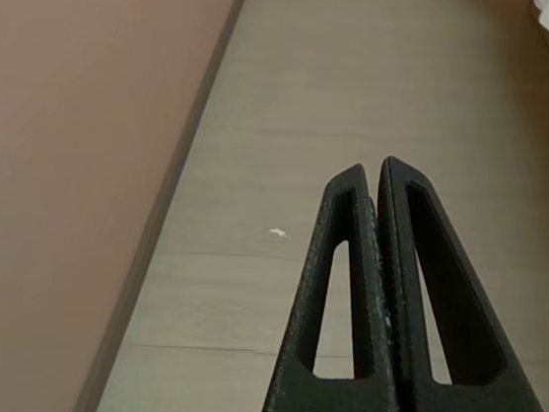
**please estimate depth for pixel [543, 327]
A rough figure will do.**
about 91 cm

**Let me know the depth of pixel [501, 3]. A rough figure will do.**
about 187 cm

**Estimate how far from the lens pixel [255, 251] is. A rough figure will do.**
about 106 cm

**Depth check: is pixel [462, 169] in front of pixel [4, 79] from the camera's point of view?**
no

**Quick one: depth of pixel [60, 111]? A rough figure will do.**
about 72 cm

